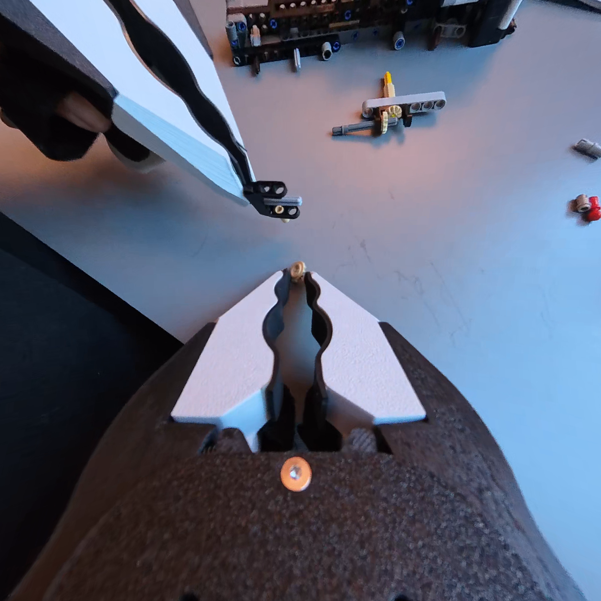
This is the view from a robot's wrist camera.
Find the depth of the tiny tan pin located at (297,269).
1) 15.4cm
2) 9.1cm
1

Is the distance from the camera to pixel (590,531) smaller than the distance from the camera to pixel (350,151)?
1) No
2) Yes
2

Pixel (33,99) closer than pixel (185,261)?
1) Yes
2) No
1

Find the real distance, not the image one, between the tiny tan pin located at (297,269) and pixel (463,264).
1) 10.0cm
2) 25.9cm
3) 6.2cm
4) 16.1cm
1

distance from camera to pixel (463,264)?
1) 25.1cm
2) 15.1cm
2

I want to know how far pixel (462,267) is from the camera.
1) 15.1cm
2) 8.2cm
1

